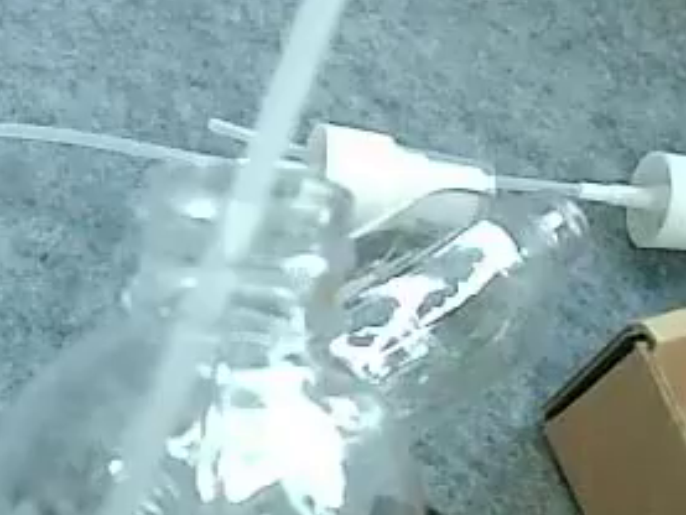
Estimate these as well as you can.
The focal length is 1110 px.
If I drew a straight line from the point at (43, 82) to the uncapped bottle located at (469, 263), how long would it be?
That's roughly 10.4cm.
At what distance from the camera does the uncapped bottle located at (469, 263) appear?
Its depth is about 24.9cm.
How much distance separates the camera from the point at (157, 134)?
It's about 25.4cm away.
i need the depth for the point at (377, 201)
Maybe 24.3cm.
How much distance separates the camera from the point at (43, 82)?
Depth: 25.3cm.
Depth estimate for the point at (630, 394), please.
Approximately 21.2cm.
